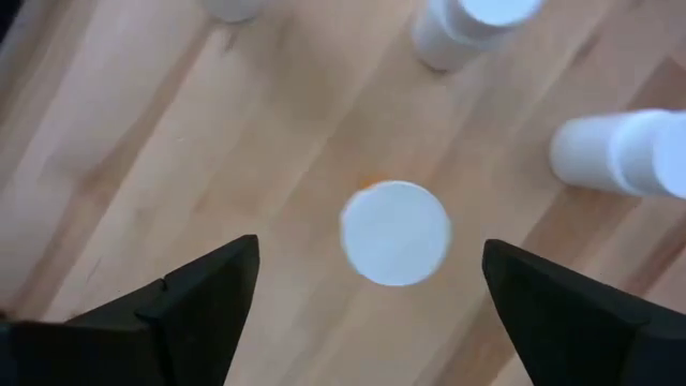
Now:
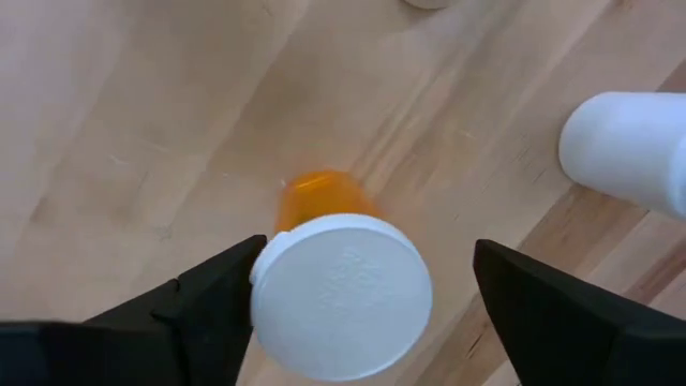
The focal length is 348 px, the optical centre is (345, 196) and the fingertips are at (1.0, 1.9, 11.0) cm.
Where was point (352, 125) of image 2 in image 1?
[402, 147]
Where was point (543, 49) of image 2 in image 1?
[529, 90]
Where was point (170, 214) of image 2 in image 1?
[278, 207]
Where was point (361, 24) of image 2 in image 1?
[403, 82]
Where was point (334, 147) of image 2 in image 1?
[390, 161]
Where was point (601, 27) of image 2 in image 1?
[571, 72]
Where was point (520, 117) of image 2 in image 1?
[517, 137]
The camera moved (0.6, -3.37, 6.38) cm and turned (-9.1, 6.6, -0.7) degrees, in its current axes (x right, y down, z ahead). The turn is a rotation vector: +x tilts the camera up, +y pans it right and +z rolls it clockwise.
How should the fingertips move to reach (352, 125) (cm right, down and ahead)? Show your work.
Same point in image 1: (402, 147)
Lens distortion: small
Without the rotation = (402, 147) rotated by (9.1, -6.6, 0.7) degrees = (364, 90)
Disparity in y = 90 - 125 = -35 px
Pixels from centre = 90 - 196 = -106 px
Depth = (focal length * move down - pixels from centre * move ahead) / disparity = (348 * (-3.37) - (-106) * 6.38) / (-35) = (-1172.76 - (-676.28)) / (-35) = -496.48 / (-35) = 14.2 cm
Right of the camera = (x - centre x) * depth / focal length = (352 - 345) * 14.2 / 348 = 0.3 cm
Down from the camera = (y - centre y) * depth / focal length = (125 - 196) * 14.2 / 348 = -2.9 cm
From the fingertips = (right, down, depth) - fingertips = (0.3, -2.9, 14.2) - (1.0, 1.9, 11.0) = (-0.7, -4.8, 3.2) cm
If I closed now, would that point be between the fingertips? no
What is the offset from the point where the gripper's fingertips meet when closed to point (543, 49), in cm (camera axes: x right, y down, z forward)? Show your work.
Same point in image 1: (529, 90)
Lens distortion: small
Without the rotation = (529, 90) rotated by (9.1, -6.6, 0.7) degrees = (491, 36)
Disparity in x = 491 - 543 = -52 px
Pixels from centre = 491 - 345 = 146 px
Depth = (focal length * move right - pixels from centre * move ahead) / disparity = (348 * 0.6 - 146 * 6.38) / (-52) = (208.8 - 931.48) / (-52) = -722.68 / (-52) = 13.9 cm
Right of the camera = (x - centre x) * depth / focal length = (543 - 345) * 13.9 / 348 = 7.9 cm
Down from the camera = (y - centre y) * depth / focal length = (49 - 196) * 13.9 / 348 = -5.9 cm
From the fingertips = (right, down, depth) - fingertips = (7.9, -5.9, 13.9) - (1.0, 1.9, 11.0) = (6.9, -7.8, 2.9) cm
If I closed now, would that point be between the fingertips? no
